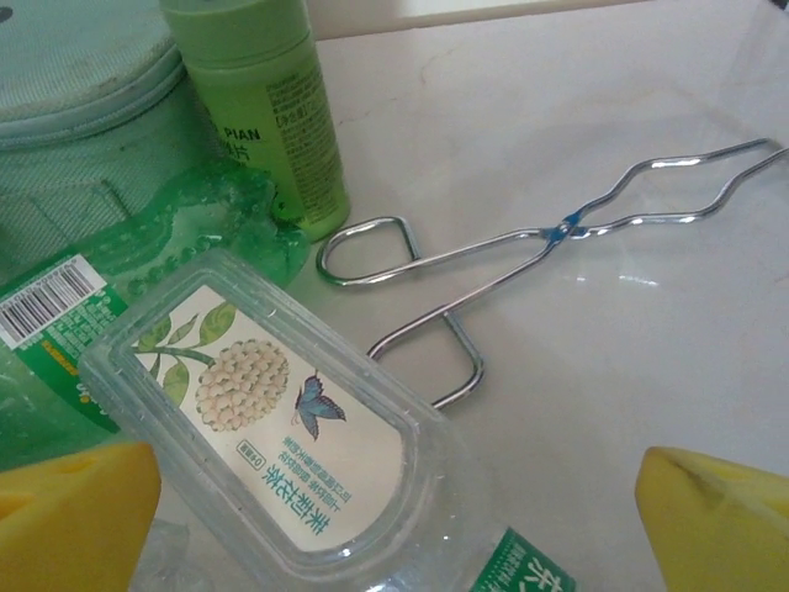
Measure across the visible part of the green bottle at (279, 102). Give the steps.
Physical size ~ 4.6 cm
Endpoints: (216, 129), (325, 83)
Size in the image = sqrt((325 - 216)**2 + (129 - 83)**2) = 118 px
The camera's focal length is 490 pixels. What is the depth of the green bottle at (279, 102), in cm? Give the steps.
Distance from the camera = focal length * physical size / size in the image = 490 * 4.6 / 118 = 19.1 cm
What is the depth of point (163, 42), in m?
0.180
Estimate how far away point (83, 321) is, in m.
0.146
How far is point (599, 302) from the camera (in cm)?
19.5
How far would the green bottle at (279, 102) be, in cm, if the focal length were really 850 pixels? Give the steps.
Distance from the camera = focal length * physical size / size in the image = 850 * 4.6 / 118 = 33.1 cm
